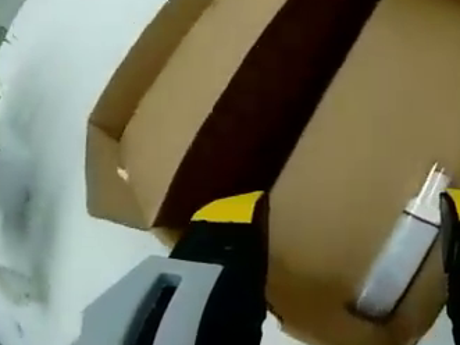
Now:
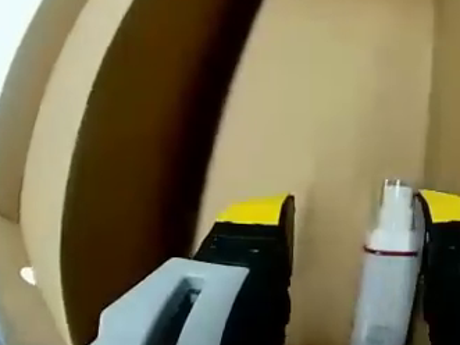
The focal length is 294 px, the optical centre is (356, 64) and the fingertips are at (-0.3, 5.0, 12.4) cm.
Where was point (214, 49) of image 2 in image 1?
[325, 51]
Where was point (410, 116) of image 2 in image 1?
out of view
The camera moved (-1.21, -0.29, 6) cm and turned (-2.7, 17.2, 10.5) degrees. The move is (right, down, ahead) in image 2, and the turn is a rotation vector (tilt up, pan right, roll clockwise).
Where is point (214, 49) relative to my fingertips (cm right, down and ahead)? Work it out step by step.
In image 1: (325, 51)
Lens distortion: too large to triangulate
Depth by eye ~ 16.6 cm
Right of the camera ~ -8.8 cm
Down from the camera ~ -1.0 cm
From the fingertips = (right, down, depth) - fingertips = (-8.8, -1.0, 16.6) - (-0.3, 5.0, 12.4) = (-8.5, -6.0, 4.2) cm
Would the fingertips close on that exact spot? no
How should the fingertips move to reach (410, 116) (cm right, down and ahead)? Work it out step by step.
In image 1: out of view, so can't triangulate
Depth by eye ~ 18.1 cm
Right of the camera = (x - centre x) * depth / focal length = (410 - 356) * 18.1 / 294 = 3.3 cm
Down from the camera = (y - centre y) * depth / focal length = (116 - 64) * 18.1 / 294 = 3.2 cm
From the fingertips = (right, down, depth) - fingertips = (3.3, 3.2, 18.1) - (-0.3, 5.0, 12.4) = (3.6, -1.8, 5.7) cm
Would the fingertips close on that exact spot? no
